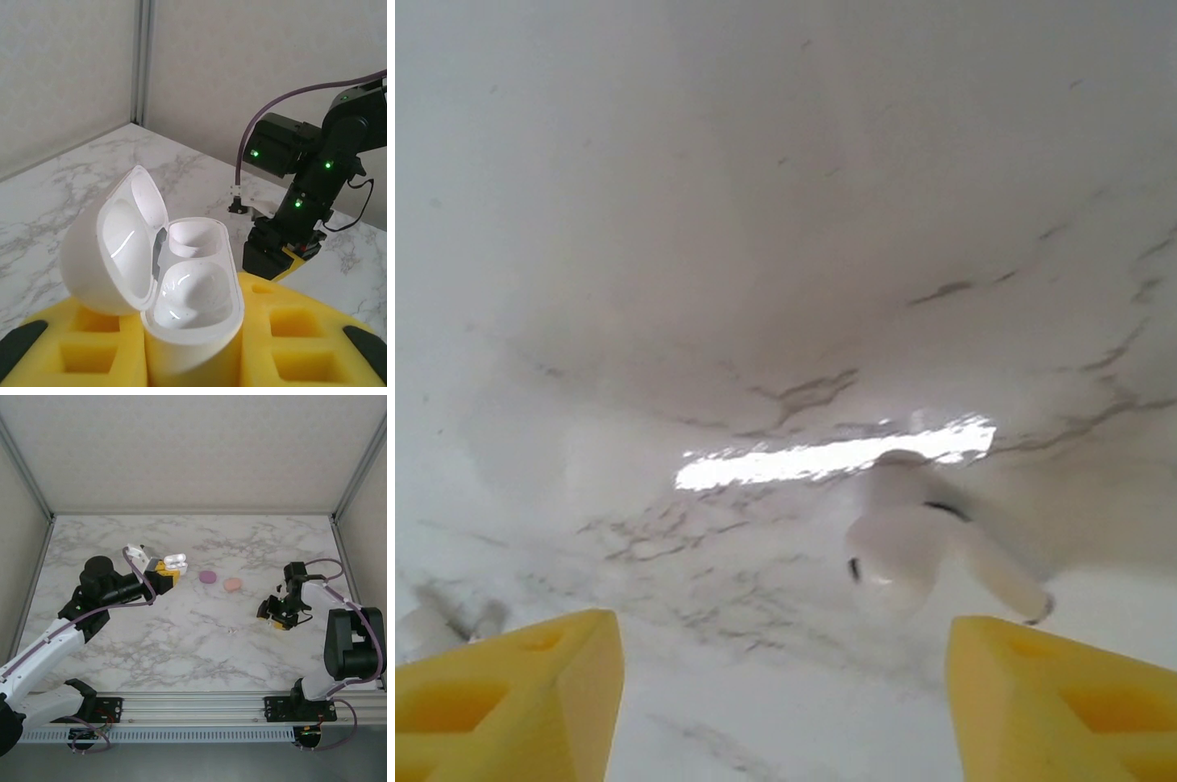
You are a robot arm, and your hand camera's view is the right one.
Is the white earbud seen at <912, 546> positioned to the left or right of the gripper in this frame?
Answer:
Right
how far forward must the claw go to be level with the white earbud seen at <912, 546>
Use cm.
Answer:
1.0 centimetres
